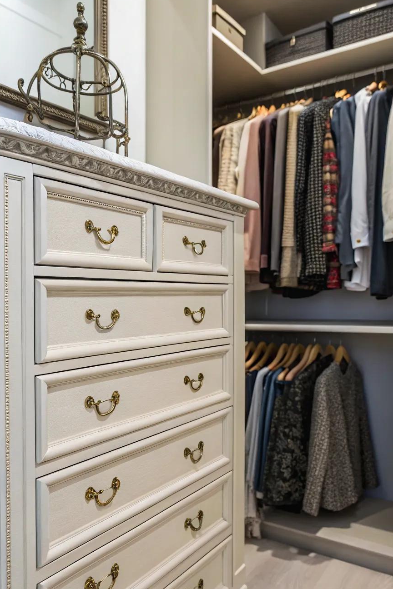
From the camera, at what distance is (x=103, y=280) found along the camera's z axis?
0.97 metres

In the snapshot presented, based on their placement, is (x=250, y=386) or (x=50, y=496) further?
(x=250, y=386)

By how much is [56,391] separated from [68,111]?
0.89m

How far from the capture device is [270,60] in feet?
7.36

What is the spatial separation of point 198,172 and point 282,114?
24.4 inches

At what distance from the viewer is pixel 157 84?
5.78 ft

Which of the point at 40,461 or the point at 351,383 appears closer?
the point at 40,461

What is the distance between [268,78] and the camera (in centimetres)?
224

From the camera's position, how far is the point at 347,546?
1821 mm

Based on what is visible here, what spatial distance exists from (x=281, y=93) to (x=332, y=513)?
1921 millimetres

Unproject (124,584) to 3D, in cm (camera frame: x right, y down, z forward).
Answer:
(-16, 63, 102)

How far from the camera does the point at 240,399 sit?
149cm

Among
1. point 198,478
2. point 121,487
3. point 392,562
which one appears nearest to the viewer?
point 121,487

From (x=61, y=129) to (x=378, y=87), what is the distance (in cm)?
142

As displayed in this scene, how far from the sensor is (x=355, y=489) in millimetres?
1965

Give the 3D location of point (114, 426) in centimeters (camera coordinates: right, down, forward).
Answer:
(-17, 28, 100)

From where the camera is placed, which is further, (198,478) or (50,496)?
(198,478)

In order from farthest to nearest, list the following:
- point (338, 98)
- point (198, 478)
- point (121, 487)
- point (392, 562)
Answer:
1. point (338, 98)
2. point (392, 562)
3. point (198, 478)
4. point (121, 487)

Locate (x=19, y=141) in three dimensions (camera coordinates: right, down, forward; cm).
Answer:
(-29, -26, 81)

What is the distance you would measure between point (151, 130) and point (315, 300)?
1.19 meters

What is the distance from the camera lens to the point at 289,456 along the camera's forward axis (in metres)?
1.87

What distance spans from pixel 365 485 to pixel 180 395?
141 cm

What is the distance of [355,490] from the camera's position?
1.96 meters
